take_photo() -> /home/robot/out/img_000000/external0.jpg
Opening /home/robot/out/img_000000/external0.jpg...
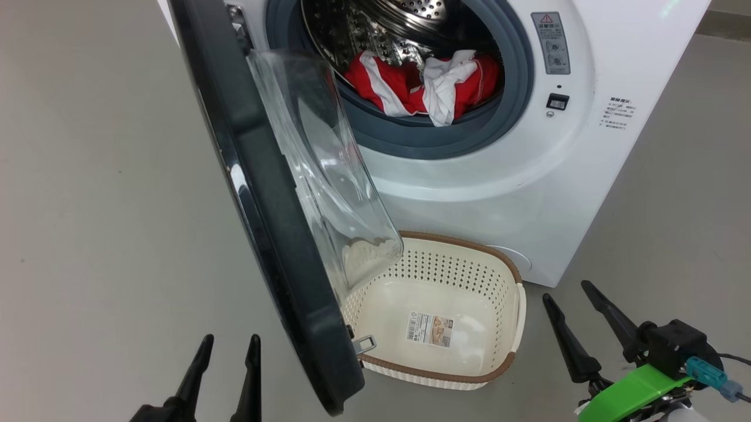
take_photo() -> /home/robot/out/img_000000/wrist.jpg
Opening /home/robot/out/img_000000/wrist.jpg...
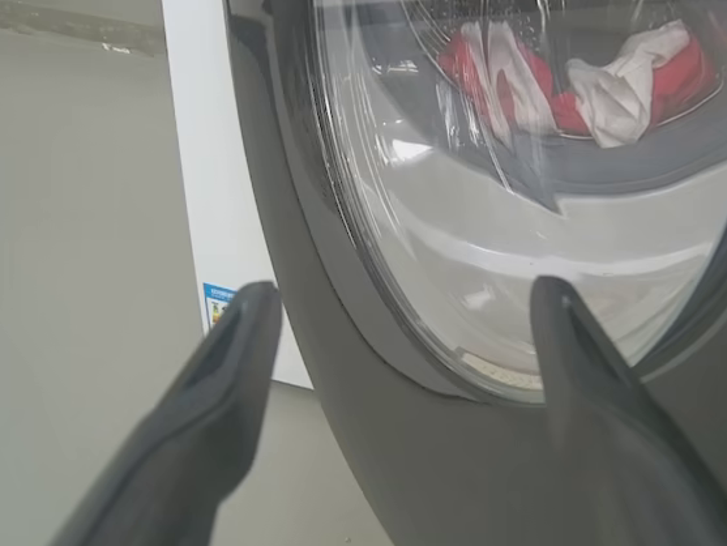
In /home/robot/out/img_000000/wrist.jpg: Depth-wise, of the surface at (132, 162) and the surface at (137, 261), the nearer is the surface at (137, 261).
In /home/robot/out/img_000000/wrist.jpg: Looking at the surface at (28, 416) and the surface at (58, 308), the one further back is the surface at (58, 308).
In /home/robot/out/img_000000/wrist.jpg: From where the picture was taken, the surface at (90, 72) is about 48.4 in away.
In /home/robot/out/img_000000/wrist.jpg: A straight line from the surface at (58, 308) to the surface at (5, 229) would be 8.0 in long.
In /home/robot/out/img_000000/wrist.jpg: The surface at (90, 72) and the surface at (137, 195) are 16.9 in apart.
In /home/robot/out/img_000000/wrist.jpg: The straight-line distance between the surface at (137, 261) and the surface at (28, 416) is 9.6 in.
